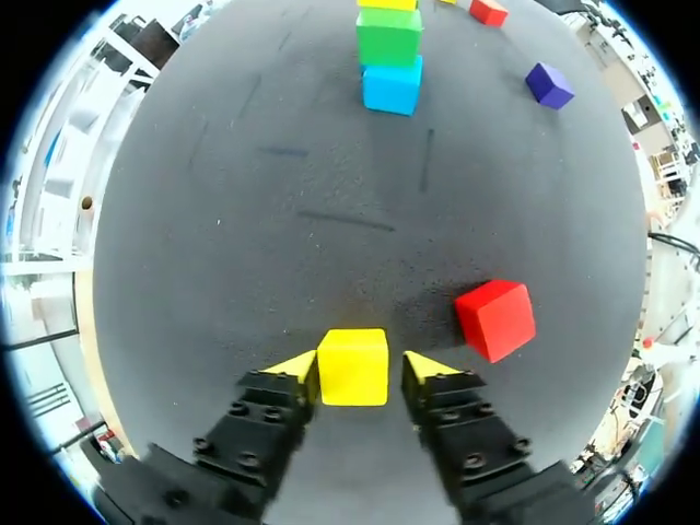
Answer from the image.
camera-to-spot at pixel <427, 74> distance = 0.12 m
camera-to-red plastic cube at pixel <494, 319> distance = 0.09 m
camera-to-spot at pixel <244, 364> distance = 0.12 m
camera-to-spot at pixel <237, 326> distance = 0.12 m
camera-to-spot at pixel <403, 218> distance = 0.12 m
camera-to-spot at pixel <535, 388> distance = 0.12 m
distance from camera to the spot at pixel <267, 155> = 0.12 m
